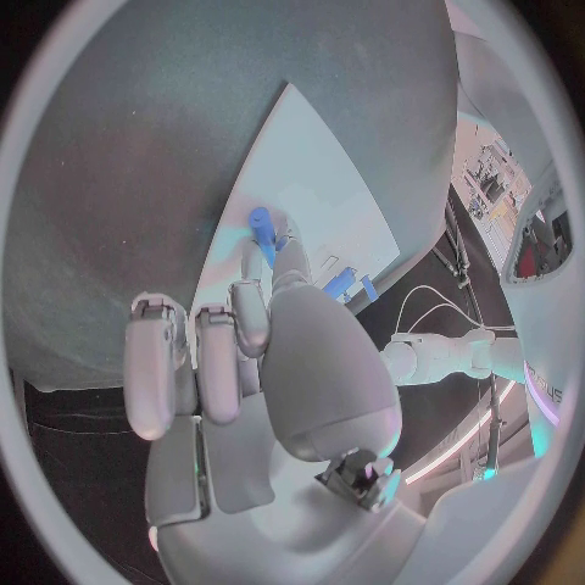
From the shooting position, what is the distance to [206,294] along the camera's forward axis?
14.7cm

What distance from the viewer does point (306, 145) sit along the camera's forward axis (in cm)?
8.4

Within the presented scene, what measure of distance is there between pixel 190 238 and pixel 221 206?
2.8cm

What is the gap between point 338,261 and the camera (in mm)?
196

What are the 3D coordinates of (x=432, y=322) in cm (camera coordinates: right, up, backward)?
(64.5, -10.8, -55.8)

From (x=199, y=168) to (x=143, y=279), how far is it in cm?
8.3

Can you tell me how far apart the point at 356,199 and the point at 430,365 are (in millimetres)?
404

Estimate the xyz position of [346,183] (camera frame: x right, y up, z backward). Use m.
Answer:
(0.049, 0.071, -0.119)

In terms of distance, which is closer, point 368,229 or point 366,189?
point 366,189

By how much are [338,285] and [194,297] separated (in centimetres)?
16.7

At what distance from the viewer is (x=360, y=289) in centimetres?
38.2

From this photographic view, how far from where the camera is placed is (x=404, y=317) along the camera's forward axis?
24.49 inches

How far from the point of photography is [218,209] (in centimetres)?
9.5

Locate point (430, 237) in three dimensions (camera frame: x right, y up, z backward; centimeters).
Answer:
(45.2, 13.8, -38.9)

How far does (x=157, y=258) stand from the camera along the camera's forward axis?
3.74 inches

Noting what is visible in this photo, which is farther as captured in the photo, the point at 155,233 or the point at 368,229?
the point at 368,229

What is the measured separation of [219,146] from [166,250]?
6.7cm

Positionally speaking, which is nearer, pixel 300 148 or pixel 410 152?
pixel 300 148

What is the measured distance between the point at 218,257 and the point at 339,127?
114mm

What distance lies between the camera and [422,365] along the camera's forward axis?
313mm

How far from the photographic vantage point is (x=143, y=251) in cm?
8.4

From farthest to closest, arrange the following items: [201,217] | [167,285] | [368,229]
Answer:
[368,229] → [167,285] → [201,217]

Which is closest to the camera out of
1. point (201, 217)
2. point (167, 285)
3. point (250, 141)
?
point (250, 141)
